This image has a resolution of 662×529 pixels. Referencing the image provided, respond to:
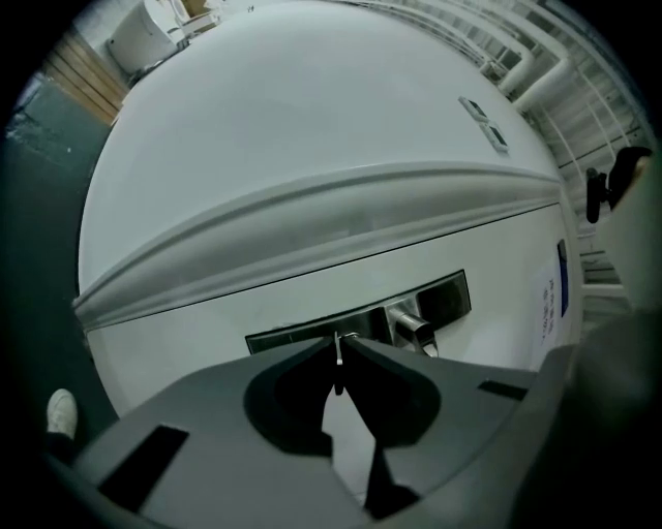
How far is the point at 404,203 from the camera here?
0.187 metres

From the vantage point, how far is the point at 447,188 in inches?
7.49

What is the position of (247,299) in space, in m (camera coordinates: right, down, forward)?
(-0.109, 0.046, 0.181)

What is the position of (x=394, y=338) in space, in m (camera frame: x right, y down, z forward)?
(0.077, 0.096, 0.180)

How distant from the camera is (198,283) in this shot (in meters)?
0.171

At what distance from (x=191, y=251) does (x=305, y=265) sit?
5.90 inches

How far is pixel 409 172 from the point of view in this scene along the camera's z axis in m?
0.180

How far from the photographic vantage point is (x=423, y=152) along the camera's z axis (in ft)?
0.655

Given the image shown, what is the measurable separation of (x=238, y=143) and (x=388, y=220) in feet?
0.845

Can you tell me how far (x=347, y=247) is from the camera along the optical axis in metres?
0.191

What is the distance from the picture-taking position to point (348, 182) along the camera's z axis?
17.3 centimetres

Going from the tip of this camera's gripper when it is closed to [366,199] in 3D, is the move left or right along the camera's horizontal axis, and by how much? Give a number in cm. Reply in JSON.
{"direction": "right", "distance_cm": 3.2}

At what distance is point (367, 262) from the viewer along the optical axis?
0.197 metres

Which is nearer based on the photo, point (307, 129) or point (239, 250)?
point (239, 250)

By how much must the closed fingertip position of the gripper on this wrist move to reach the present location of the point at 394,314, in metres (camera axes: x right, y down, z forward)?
(0.068, 0.011, 0.071)

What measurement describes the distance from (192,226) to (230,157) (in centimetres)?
11.7

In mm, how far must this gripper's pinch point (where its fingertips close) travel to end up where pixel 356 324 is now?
75

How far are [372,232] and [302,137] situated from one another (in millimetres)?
176

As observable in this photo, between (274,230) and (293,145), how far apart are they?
13.4 cm

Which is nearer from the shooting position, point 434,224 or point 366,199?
point 366,199

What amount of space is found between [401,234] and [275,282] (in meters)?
0.176

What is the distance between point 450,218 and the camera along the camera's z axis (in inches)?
8.10

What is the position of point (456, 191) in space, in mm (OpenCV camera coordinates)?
(191, -111, 194)

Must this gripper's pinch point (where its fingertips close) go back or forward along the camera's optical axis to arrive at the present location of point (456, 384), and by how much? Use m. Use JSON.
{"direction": "back", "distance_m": 0.073}

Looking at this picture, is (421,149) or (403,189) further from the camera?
(421,149)
